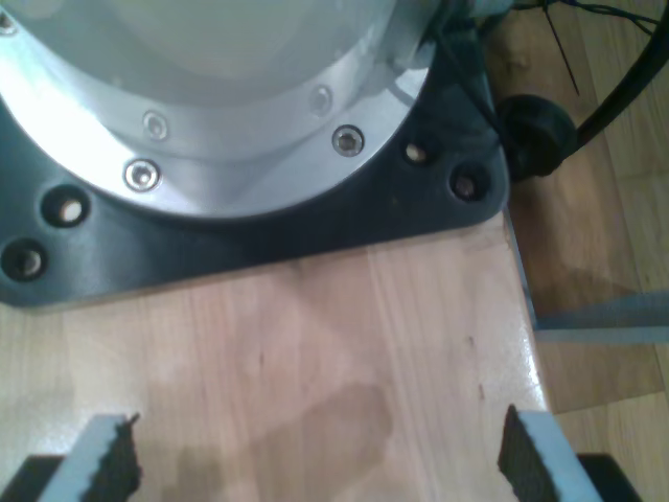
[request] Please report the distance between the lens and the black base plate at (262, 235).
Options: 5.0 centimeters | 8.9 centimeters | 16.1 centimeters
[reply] 16.1 centimeters
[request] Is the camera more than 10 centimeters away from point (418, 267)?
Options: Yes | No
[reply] Yes
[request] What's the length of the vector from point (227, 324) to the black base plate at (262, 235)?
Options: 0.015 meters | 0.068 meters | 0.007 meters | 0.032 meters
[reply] 0.032 meters
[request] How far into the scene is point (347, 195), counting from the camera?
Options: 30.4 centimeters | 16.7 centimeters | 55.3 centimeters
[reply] 16.7 centimeters
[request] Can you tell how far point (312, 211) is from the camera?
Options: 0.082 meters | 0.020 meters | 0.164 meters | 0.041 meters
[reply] 0.164 meters
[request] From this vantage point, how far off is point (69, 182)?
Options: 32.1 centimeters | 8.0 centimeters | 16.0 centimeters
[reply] 16.0 centimeters
